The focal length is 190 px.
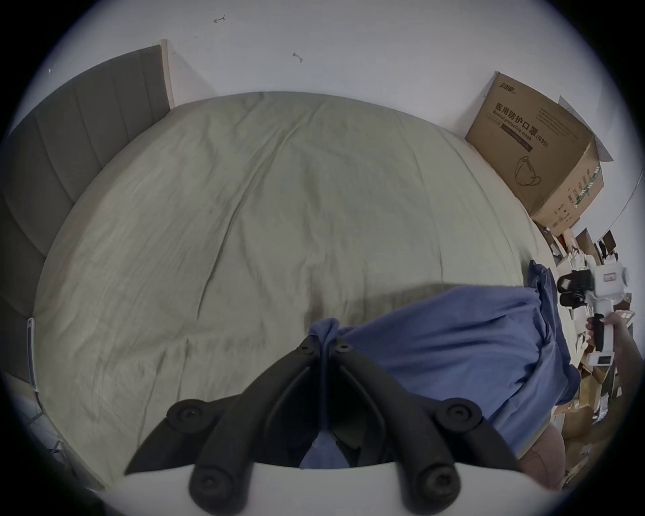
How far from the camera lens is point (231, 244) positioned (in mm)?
186

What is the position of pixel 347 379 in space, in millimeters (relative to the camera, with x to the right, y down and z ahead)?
(10, 50, 69)

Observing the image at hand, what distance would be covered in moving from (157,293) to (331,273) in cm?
18.3

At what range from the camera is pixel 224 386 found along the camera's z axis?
0.119 m

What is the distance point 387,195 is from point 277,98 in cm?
58.4

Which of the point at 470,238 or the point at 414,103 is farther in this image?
the point at 414,103

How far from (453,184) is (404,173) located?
0.464 feet

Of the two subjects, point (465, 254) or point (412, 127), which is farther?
point (412, 127)

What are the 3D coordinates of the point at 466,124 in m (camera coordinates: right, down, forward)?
(0.775, -0.727, 0.661)

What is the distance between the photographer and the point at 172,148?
0.285 m

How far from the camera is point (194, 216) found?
19.9 cm

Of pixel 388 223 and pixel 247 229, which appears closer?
pixel 247 229

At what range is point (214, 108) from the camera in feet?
1.428

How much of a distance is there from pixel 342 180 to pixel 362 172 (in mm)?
48

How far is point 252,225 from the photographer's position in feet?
0.661

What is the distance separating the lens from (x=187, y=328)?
0.449ft

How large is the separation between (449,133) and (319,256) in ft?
3.307

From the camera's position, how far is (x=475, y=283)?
0.208 m

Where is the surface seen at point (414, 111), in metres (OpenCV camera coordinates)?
(0.435, -0.702, 0.660)

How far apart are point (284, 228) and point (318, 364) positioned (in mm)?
154

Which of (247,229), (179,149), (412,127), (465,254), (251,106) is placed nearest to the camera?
(247,229)

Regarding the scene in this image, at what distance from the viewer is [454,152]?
485 millimetres

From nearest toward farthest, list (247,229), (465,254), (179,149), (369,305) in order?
(369,305)
(247,229)
(465,254)
(179,149)
